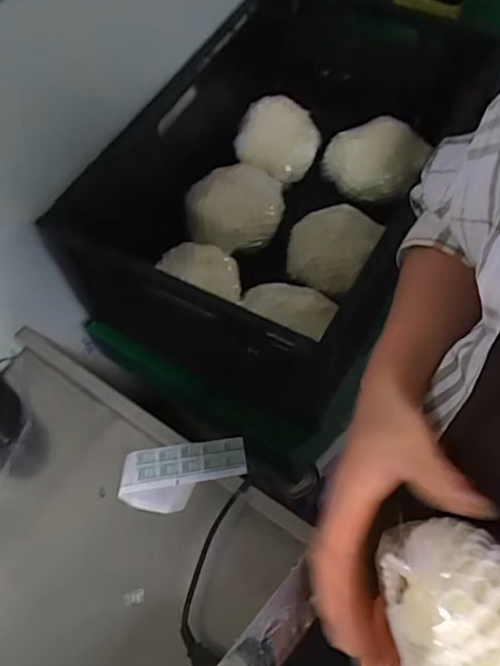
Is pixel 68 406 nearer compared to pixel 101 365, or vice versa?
pixel 68 406

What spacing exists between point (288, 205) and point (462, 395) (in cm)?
63.6

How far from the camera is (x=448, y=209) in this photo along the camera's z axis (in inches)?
15.26

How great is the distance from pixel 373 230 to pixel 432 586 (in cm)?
65.6

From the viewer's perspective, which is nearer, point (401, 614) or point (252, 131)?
point (401, 614)

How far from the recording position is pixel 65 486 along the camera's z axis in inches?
33.96

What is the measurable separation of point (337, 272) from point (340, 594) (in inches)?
23.18

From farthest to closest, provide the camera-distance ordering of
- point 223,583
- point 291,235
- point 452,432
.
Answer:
point 291,235, point 223,583, point 452,432

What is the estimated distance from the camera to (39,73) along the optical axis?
953mm

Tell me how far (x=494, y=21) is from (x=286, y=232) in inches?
18.61

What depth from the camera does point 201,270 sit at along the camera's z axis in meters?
0.829

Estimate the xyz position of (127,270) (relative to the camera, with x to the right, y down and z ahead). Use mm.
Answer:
(-145, -74, 677)

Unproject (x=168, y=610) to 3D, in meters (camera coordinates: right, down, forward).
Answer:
(-0.097, 0.329, 0.641)

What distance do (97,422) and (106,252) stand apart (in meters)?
0.292

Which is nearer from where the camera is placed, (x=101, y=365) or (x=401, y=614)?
(x=401, y=614)

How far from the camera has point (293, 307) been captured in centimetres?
76.3

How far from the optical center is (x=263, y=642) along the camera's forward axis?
53.7 cm

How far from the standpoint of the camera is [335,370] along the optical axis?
26.12 inches

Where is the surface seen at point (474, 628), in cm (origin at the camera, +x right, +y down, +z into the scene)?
(10.1, 13.3, 23.8)

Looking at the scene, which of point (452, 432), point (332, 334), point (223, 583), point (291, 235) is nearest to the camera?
point (452, 432)

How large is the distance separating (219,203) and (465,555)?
0.718 m

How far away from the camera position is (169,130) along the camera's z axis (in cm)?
89.0

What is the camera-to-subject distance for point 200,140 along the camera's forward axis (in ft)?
3.197
